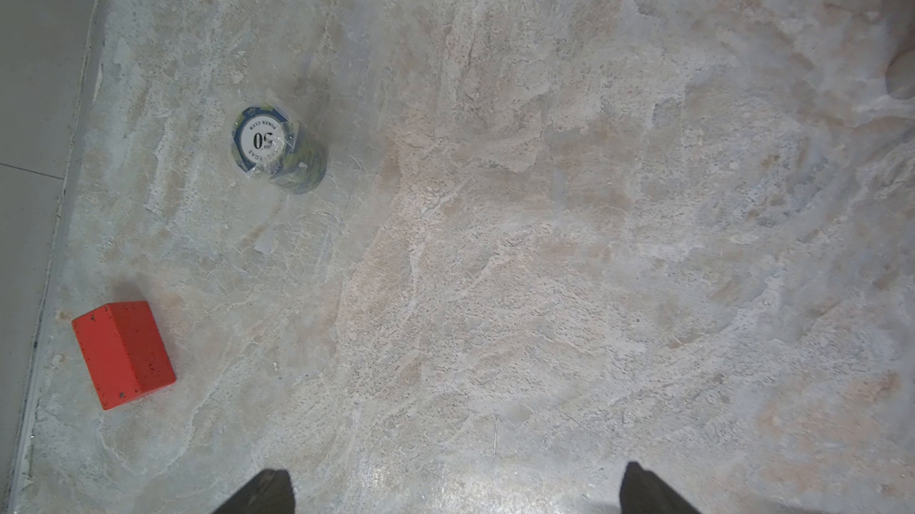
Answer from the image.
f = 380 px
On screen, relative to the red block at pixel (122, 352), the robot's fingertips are lower.
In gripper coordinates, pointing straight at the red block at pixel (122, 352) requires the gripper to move down.
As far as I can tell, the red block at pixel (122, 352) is 0.233 meters from the camera.
